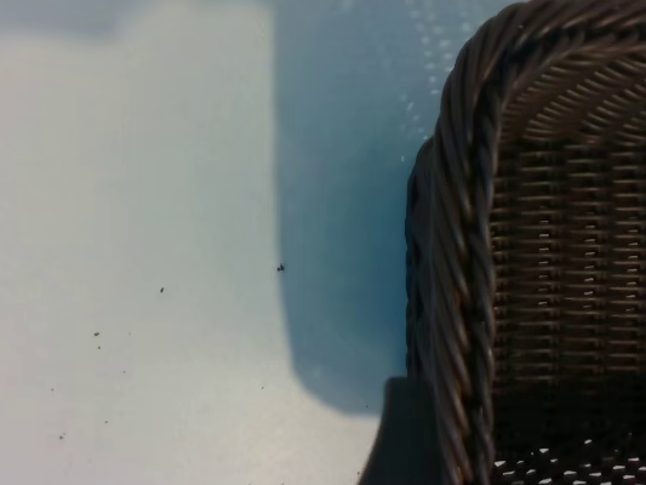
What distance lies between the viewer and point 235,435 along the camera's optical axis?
21.6 cm

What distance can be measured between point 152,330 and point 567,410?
0.490ft

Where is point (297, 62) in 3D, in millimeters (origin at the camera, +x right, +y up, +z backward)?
(-8, 59, -203)

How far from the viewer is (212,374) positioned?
0.21 meters

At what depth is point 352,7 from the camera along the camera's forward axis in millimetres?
205

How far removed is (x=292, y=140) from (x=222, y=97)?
0.03 meters

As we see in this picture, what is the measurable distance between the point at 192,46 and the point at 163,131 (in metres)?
0.03

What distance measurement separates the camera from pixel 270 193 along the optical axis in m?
0.20

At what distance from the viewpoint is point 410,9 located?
0.688 feet

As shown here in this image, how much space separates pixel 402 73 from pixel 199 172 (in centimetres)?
7.7

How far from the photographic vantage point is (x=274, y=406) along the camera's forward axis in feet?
0.71

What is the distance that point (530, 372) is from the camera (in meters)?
0.23

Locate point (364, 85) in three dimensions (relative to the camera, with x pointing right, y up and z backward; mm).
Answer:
(14, 53, -209)

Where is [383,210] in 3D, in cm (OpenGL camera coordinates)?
(2.1, 1.1, -21.7)

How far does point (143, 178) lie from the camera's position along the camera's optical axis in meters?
0.20

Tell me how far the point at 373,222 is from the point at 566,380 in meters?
0.09

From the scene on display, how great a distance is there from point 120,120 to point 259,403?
0.10m

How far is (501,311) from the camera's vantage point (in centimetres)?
22.0
